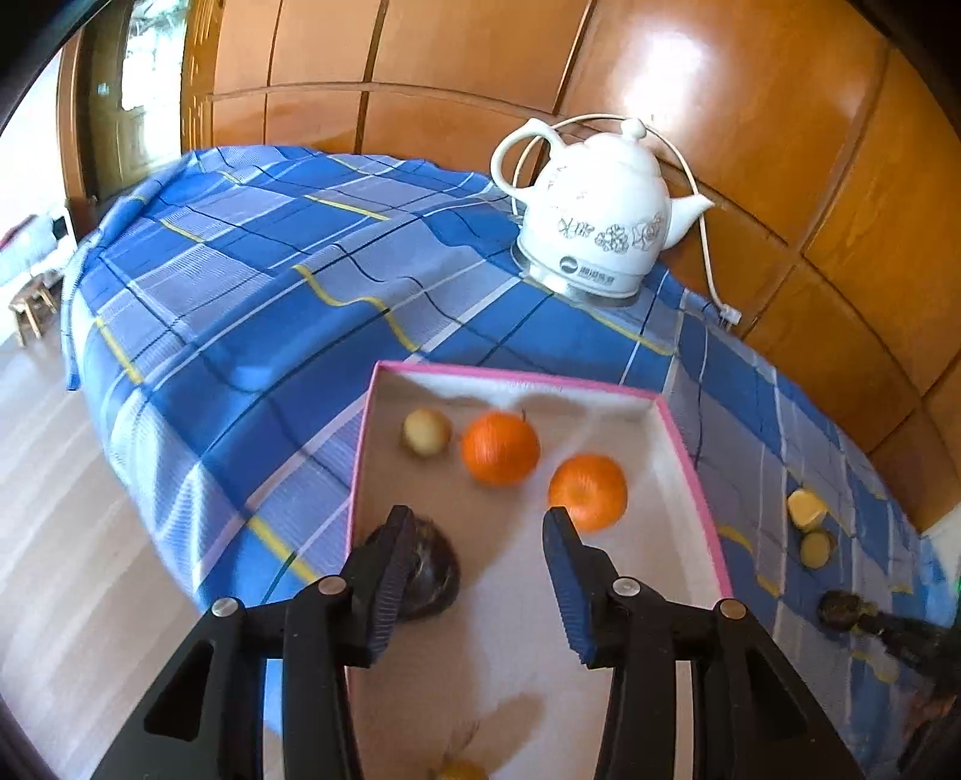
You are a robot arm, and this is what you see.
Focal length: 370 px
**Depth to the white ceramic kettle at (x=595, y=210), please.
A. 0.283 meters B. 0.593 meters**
A

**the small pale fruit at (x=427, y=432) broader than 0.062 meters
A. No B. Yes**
A

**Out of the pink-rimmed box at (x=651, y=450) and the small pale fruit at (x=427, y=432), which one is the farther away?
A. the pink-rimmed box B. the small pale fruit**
A

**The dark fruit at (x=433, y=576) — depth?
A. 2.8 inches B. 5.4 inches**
B

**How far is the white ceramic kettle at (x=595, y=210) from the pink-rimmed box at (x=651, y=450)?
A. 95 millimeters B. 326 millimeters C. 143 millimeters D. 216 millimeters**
D

